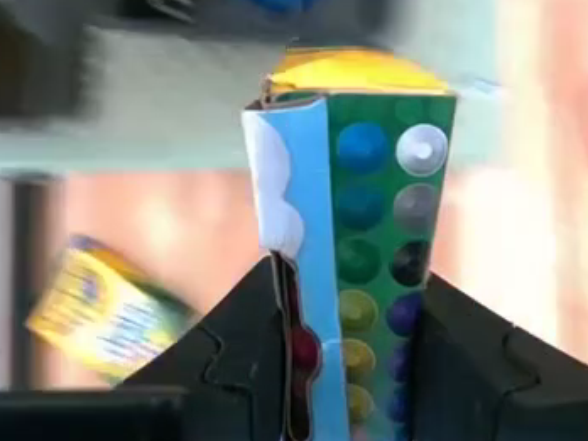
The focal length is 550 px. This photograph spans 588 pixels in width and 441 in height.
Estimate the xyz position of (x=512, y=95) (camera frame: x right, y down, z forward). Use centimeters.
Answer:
(14.8, -8.5, 36.7)

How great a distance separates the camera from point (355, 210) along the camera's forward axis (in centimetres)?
7.4

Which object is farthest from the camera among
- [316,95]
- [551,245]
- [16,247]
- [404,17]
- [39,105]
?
[16,247]

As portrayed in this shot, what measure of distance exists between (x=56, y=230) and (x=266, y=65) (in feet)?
0.894

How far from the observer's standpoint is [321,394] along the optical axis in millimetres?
81

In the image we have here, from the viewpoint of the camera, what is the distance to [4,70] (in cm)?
27.2

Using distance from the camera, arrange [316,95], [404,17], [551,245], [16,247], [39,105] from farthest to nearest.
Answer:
[16,247]
[551,245]
[39,105]
[404,17]
[316,95]

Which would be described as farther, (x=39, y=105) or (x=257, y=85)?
(x=39, y=105)

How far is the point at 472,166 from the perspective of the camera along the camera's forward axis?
0.372 m

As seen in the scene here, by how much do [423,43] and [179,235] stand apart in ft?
0.814

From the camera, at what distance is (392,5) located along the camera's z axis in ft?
0.757

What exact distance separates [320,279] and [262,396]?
0.056ft

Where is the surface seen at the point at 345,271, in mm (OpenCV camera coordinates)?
(7, 7, 76)

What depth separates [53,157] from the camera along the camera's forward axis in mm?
262

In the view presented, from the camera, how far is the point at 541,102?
0.363 meters

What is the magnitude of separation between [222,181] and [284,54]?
0.181 m

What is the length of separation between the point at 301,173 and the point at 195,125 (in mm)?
186

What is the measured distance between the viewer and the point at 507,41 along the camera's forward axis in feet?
1.206

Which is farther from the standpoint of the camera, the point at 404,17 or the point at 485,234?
the point at 485,234

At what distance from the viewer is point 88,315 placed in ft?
1.313

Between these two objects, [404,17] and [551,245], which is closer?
[404,17]

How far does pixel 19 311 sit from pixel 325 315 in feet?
1.340

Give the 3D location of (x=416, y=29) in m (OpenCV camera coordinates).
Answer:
(0.052, -0.081, 0.229)
